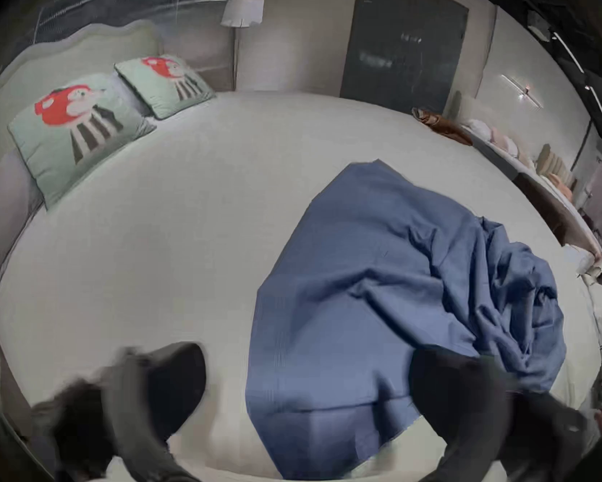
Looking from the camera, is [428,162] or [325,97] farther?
[325,97]

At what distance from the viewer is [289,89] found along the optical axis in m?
2.154

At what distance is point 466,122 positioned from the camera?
1.840m

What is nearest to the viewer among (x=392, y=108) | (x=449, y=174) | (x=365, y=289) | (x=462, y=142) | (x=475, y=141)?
(x=365, y=289)

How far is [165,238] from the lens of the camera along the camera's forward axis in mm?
196

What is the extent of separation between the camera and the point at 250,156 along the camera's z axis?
33.3 centimetres

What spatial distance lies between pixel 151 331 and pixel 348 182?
0.284 metres

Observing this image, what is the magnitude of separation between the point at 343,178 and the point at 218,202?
0.176 m

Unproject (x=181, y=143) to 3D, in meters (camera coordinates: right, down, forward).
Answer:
(-0.276, -0.226, 0.390)

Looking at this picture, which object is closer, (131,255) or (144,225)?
(131,255)

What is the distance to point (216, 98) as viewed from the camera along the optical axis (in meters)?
0.827

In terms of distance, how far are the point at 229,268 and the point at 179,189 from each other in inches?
6.73

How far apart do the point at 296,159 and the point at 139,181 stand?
11.08 inches

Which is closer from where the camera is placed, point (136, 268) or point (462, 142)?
point (136, 268)

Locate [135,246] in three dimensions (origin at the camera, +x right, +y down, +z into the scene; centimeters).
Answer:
(-18.8, 0.3, 18.6)

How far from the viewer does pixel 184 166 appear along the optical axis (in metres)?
0.309

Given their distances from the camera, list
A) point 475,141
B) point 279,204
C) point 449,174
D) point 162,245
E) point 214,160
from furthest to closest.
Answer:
point 475,141 > point 449,174 > point 214,160 > point 279,204 > point 162,245

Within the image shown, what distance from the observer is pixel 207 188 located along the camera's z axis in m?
0.263

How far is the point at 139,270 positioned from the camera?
166mm

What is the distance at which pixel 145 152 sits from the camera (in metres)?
0.366

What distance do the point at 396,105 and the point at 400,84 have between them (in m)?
0.308

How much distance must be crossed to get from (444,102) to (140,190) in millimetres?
3330

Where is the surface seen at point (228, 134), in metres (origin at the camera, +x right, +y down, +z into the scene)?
(-0.168, -0.244, 0.417)
